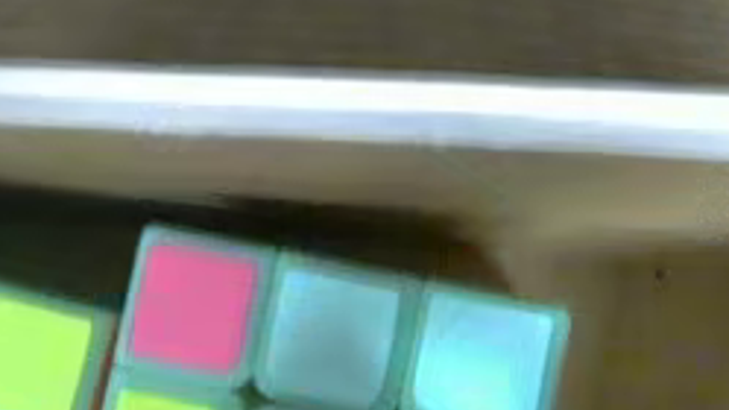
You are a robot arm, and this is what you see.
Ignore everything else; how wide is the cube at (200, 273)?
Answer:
About 1.7 cm
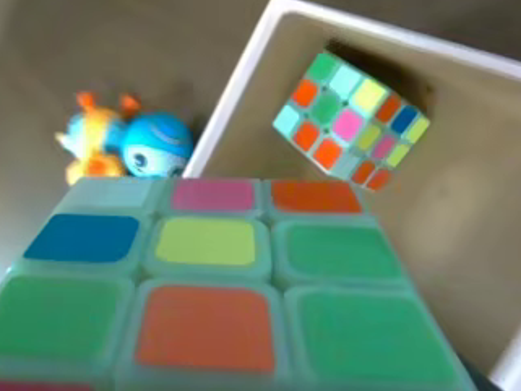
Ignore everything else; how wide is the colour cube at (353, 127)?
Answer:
About 7.5 cm
